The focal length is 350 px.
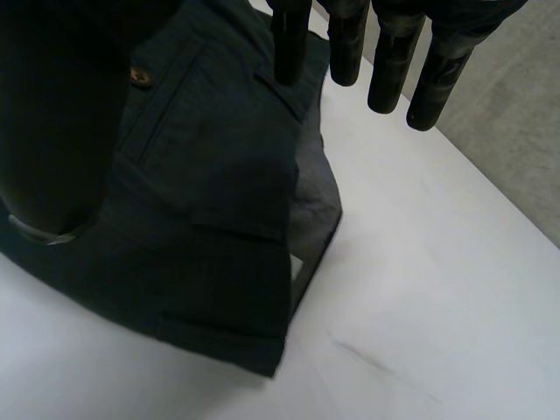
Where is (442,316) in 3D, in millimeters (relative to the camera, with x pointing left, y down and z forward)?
(-132, 87, 274)

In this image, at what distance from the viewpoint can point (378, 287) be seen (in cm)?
26.0

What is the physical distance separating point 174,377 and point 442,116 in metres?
0.655

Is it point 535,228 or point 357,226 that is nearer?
point 357,226

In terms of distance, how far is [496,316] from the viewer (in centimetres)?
31.1

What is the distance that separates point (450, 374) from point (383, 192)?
0.597 feet

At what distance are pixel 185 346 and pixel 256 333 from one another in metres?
0.039

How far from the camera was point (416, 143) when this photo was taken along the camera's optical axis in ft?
1.718

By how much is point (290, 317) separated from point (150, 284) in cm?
8.3

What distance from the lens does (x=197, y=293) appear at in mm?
185

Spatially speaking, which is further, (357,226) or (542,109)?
(542,109)

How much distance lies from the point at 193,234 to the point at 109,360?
3.15 inches

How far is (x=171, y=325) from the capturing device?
16.7cm

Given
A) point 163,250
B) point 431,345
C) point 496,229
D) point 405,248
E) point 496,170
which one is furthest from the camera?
point 496,170

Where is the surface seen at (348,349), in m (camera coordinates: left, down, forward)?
(-0.044, 0.087, 0.210)

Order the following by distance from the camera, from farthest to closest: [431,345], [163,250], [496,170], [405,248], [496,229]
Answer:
[496,170], [496,229], [405,248], [431,345], [163,250]

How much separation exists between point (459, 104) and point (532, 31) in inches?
5.53

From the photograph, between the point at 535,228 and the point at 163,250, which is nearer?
the point at 163,250

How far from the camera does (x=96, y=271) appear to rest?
0.167 meters

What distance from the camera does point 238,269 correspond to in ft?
0.676

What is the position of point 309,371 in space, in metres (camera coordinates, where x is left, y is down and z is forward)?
(-0.018, 0.090, 0.188)

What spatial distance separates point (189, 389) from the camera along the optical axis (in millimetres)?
154

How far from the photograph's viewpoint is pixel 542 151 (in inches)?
21.26
